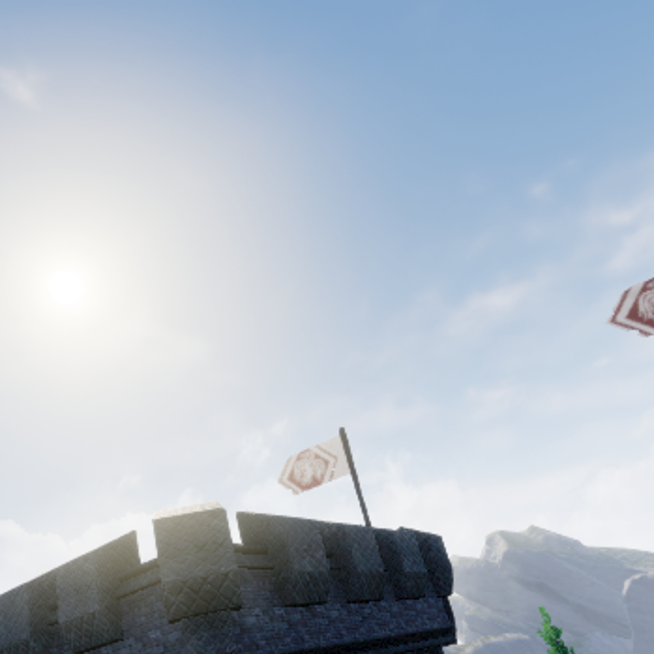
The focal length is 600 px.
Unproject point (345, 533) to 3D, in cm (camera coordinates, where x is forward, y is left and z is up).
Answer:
(1400, -39, -511)

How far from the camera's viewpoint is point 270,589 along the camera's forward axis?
1135 cm

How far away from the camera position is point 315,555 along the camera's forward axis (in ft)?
40.6

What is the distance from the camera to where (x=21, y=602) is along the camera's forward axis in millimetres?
11655

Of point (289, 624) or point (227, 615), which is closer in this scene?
point (227, 615)

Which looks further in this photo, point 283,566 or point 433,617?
point 433,617

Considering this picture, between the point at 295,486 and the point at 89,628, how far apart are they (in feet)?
35.3

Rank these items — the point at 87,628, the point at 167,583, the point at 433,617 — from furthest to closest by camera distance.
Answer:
1. the point at 433,617
2. the point at 87,628
3. the point at 167,583

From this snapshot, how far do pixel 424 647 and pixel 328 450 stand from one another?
280 inches

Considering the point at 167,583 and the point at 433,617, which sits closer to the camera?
the point at 167,583

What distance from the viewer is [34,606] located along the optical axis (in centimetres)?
1164

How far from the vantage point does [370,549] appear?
1445 centimetres

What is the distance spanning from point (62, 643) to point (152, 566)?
323 centimetres

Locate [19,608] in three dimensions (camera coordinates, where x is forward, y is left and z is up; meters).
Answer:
(11.63, 6.87, -6.33)

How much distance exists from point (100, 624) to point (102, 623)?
78 mm

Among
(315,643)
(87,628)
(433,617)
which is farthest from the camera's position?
(433,617)

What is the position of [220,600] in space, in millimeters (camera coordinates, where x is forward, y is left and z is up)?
(9803, 1911, -4942)

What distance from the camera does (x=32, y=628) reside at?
11324 mm

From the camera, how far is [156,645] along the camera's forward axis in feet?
32.6

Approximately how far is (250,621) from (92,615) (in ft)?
10.3

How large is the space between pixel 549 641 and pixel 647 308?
432 inches

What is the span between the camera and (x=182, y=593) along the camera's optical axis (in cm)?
965

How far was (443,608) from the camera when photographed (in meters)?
17.4
